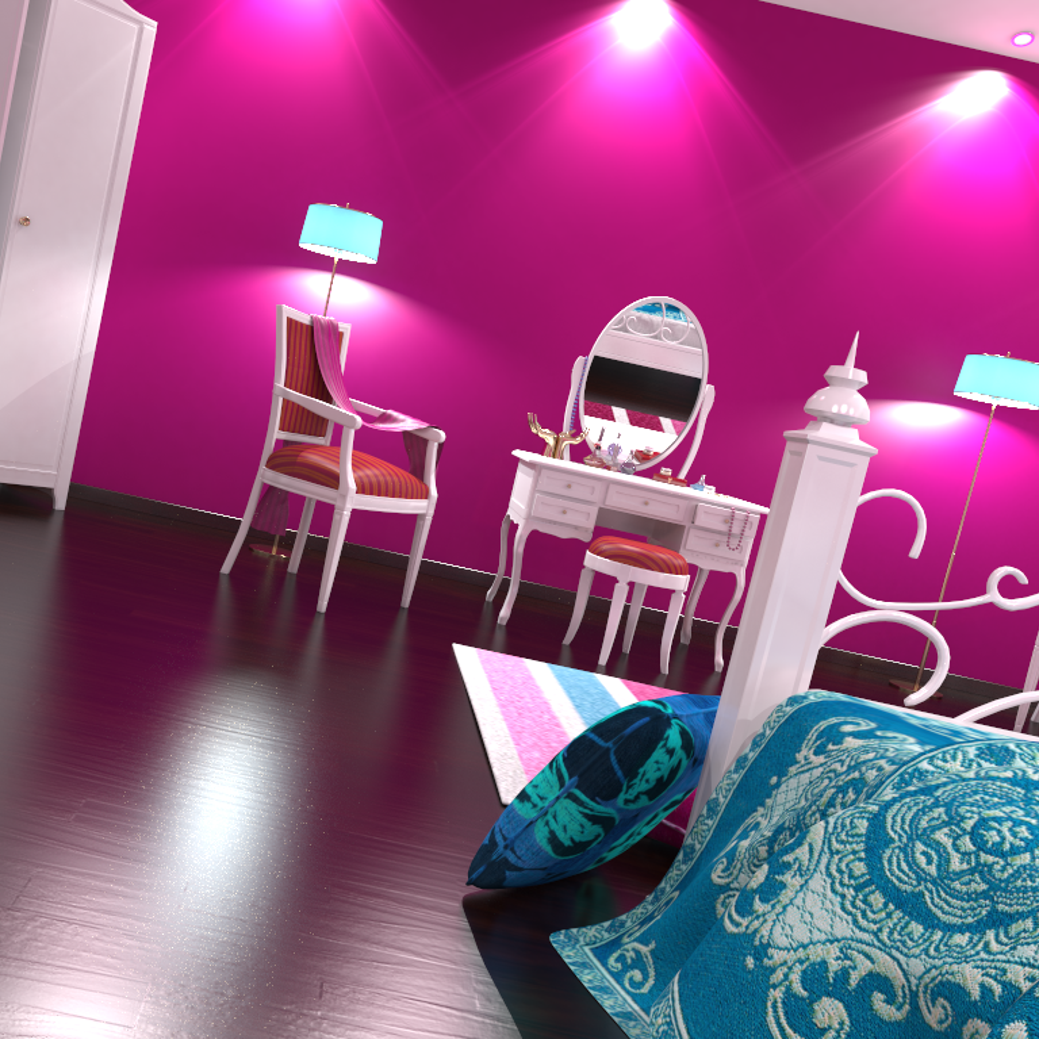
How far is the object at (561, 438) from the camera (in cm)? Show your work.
Opposite edges: (527, 415), (588, 432)
True size ≈ 23.7 cm
Size in pixels = √((588 − 527)² + (432 − 415)²) = 63 px
Focal length ≈ 1200 px
Distance = focal length × true size / size in pixels = 1200 × 23.7 / 63 = 451.4 cm
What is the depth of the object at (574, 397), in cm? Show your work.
Opposite edges: (577, 356), (571, 432)
True size ≈ 29.0 cm
Size in pixels = √((577 − 571)² + (432 − 356)²) = 76 px
Distance = focal length × true size / size in pixels = 1200 × 29.0 / 76 = 457.9 cm
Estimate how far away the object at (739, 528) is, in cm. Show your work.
Opposite edges: (742, 511), (732, 551)
True size ≈ 14.0 cm
Size in pixels = √((742 − 732)² + (551 − 511)²) = 41 px
Distance = focal length × true size / size in pixels = 1200 × 14.0 / 41 = 409.8 cm
